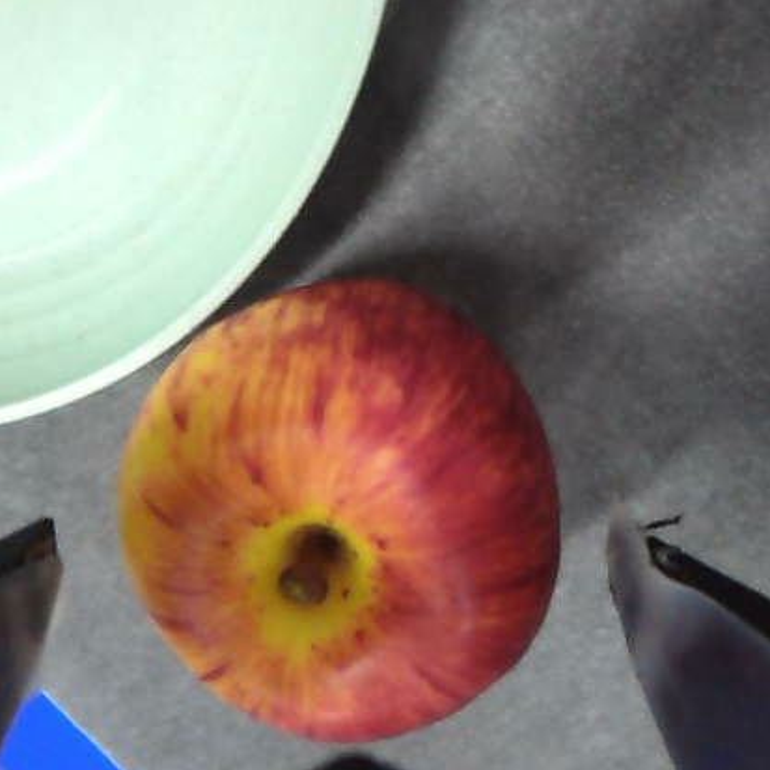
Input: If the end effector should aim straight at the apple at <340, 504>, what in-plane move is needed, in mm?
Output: 0 mm left and 16 mm up, then it's aligned.
